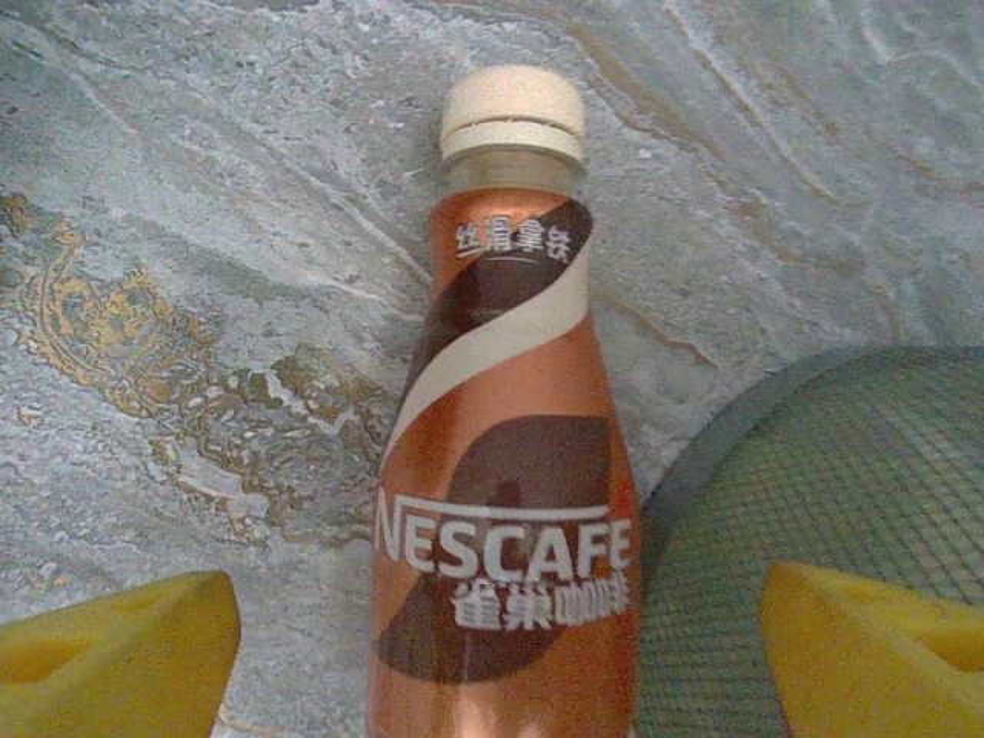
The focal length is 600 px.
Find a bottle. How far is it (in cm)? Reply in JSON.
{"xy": [508, 561], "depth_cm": 10.5}
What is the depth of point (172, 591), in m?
0.082
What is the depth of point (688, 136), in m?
0.173
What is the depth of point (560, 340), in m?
0.117
